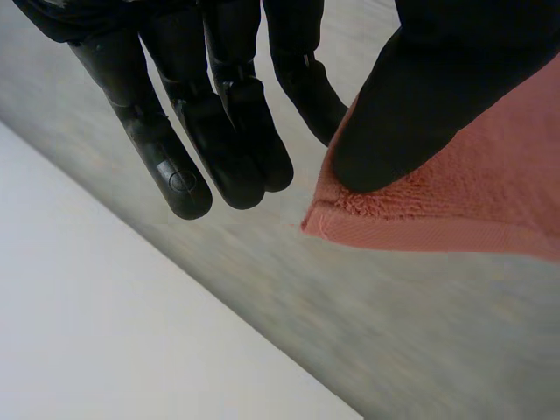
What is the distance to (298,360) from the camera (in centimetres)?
56.7

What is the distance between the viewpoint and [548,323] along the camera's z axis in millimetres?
469

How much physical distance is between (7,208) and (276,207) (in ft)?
1.57

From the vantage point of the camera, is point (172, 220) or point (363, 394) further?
point (172, 220)

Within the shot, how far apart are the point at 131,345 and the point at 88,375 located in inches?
2.52

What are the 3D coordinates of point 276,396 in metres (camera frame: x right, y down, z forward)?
(-0.007, 0.266, 0.493)

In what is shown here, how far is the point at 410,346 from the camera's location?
51.8 centimetres

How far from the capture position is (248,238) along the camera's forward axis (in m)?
0.60

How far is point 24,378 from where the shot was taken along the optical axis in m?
0.43

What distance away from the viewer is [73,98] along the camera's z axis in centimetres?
71.6

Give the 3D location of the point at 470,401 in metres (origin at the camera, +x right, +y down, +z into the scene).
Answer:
(0.275, 0.274, 0.495)

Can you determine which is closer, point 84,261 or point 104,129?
point 84,261

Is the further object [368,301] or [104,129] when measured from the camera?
[104,129]

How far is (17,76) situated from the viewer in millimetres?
765

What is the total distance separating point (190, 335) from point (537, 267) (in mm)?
518

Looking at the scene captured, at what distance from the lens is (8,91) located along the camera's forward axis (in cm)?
77.1

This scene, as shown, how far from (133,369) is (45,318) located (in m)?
0.15
